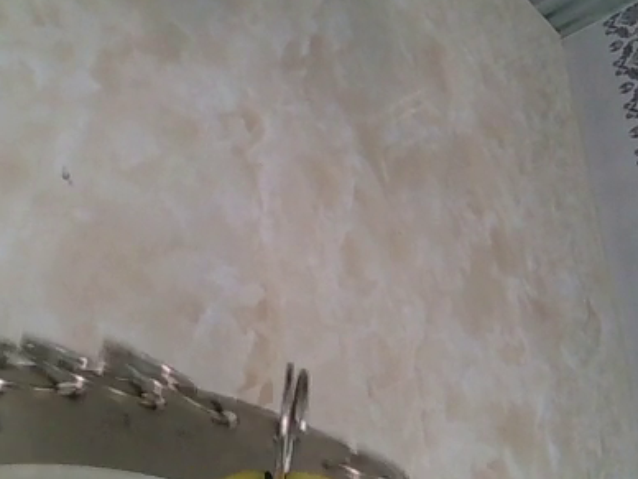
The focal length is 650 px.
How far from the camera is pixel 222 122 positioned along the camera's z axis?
0.306 meters

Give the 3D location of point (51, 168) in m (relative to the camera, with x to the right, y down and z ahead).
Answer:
(-0.098, -0.026, 0.230)

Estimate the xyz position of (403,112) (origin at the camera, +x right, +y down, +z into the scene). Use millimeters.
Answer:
(55, -84, 438)

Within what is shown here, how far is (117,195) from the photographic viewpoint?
249mm

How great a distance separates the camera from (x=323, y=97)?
0.375 meters

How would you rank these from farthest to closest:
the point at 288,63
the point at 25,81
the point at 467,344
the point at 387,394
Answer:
the point at 467,344, the point at 288,63, the point at 387,394, the point at 25,81

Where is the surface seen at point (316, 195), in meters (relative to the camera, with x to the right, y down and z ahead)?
(-0.002, -0.023, 0.340)

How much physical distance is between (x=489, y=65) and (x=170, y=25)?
358 millimetres

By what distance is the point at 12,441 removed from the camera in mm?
112

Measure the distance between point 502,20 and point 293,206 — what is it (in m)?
0.419

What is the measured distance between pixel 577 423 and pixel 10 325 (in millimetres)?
418

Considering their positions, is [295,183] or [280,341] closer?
[280,341]

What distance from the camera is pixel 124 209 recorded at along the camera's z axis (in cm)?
24.8

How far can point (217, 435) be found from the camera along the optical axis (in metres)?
0.108

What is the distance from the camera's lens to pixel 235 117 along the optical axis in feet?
1.030

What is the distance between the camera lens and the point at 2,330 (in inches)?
7.80

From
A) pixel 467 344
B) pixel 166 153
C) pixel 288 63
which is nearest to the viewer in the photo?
pixel 166 153

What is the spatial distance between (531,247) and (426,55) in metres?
0.170

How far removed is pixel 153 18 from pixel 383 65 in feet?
0.619

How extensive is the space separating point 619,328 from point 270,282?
17.15 inches

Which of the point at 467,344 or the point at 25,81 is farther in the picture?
the point at 467,344

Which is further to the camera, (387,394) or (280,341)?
(387,394)

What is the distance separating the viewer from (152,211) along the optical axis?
25.8cm
